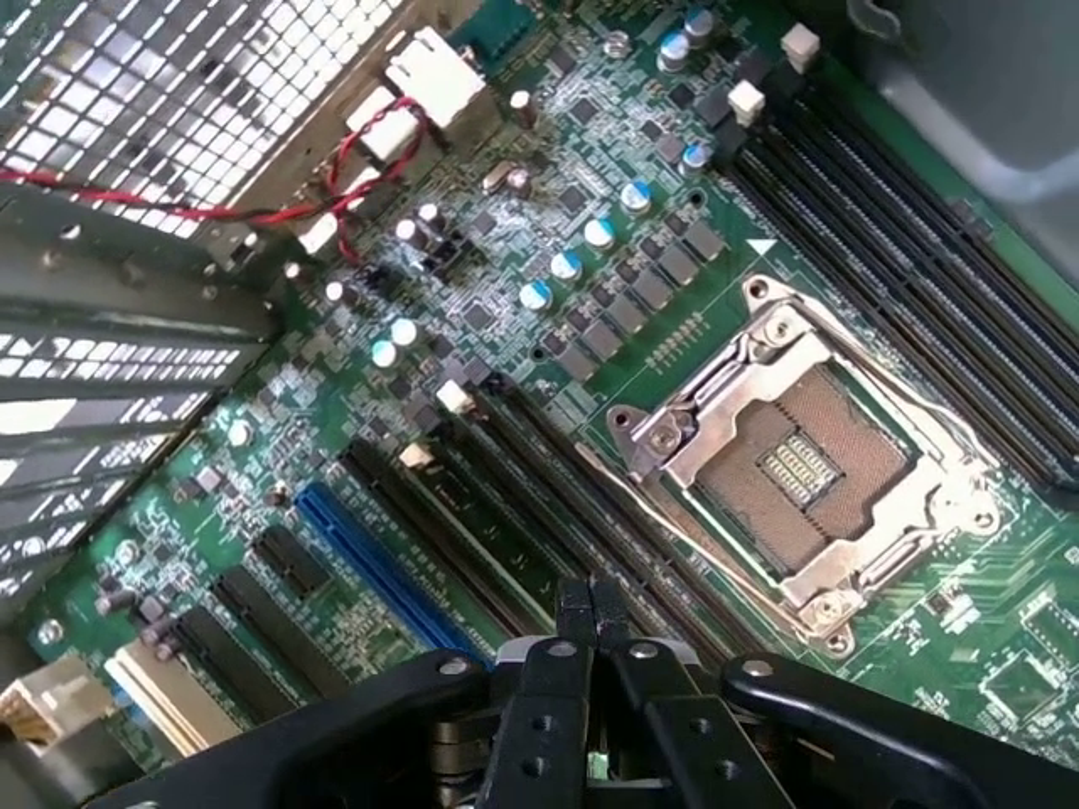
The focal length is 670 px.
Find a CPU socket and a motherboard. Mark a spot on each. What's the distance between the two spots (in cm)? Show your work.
CPU socket: at (796, 450), depth ≈ 19.6 cm
Motherboard: at (683, 353), depth ≈ 20.0 cm
Difference in the image plane ≈ 4.4 cm
Depth difference = 20.0 - 19.6 = 0.4 cm
Total distance = √(difference in the image plane² + depth difference²) = √(4.4² + 0.4²) = 4.4 cm
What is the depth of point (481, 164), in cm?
20.5
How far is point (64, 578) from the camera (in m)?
0.227
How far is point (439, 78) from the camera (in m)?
0.175
